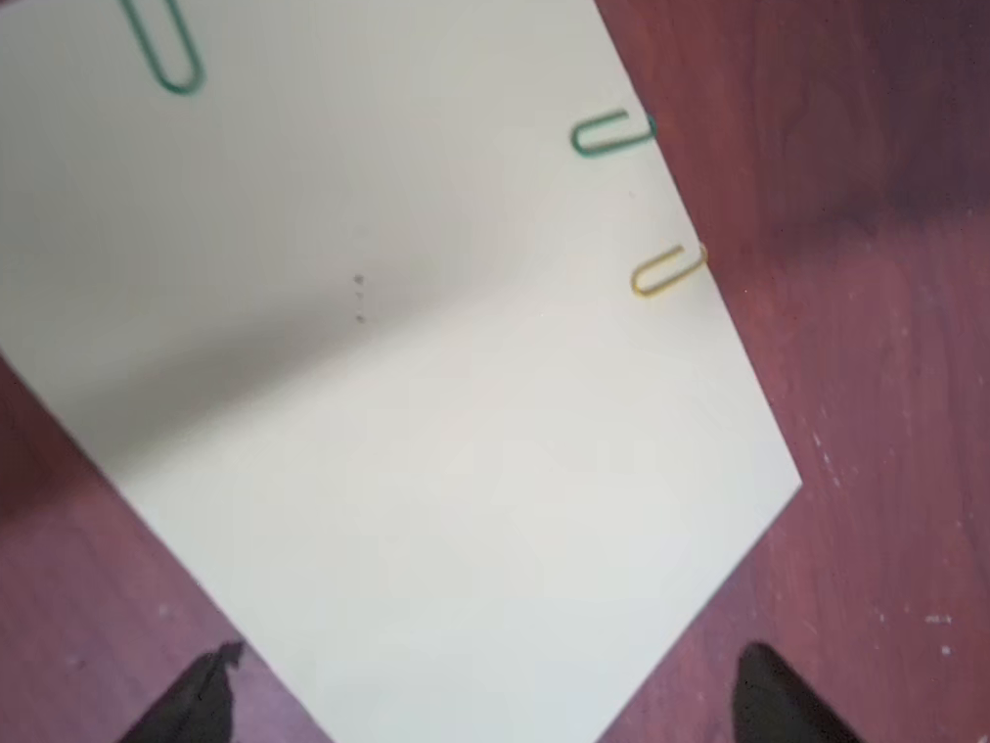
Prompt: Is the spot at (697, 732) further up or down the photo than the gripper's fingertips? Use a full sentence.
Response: The spot at (697, 732) is further down in the photo.

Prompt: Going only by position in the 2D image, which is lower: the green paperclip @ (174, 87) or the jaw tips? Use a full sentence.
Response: In the 2D image, the jaw tips appear lower than the green paperclip @ (174, 87).

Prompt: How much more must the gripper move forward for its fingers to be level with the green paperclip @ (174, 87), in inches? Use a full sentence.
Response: Along the gripper's pointing direction, the green paperclip @ (174, 87) lies ahead of the fingertips by 2.7 in.

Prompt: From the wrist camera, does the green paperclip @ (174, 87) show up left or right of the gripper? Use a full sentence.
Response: Relative to my fingers, the green paperclip @ (174, 87) is on my left.

